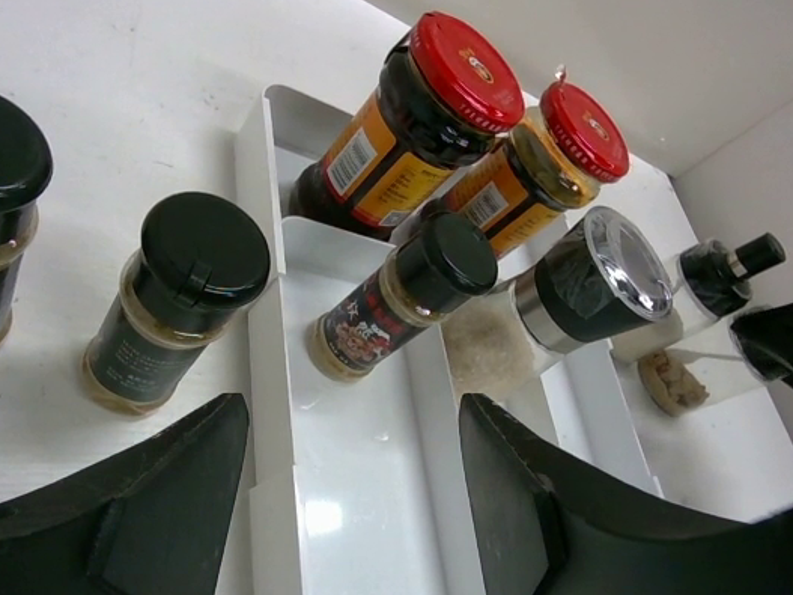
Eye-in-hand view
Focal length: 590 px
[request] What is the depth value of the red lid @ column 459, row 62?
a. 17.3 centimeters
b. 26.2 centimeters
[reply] b
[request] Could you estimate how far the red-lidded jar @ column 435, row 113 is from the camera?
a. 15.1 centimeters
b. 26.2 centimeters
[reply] b
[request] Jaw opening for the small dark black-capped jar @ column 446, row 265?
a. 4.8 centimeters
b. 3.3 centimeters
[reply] b
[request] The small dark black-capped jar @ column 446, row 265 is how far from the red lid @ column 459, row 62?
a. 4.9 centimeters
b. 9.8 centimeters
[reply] b
